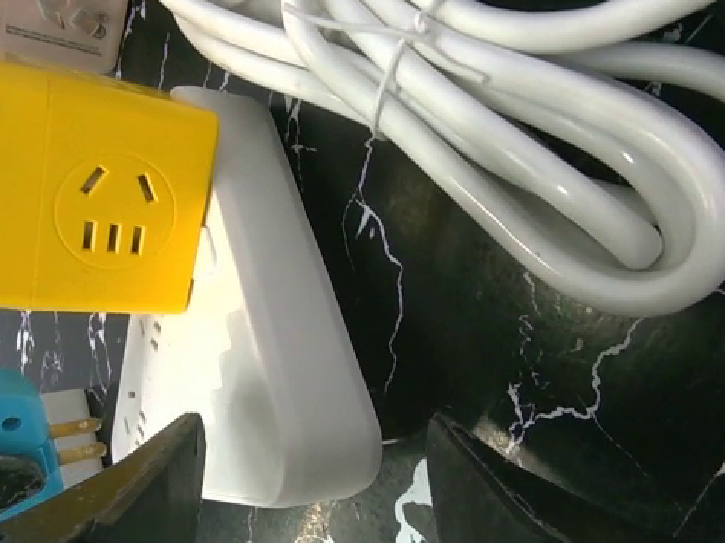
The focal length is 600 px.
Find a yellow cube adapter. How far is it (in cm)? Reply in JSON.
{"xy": [80, 175], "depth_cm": 14.5}
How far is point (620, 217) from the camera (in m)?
0.103
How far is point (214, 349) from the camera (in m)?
0.166
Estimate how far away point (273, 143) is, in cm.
18.0
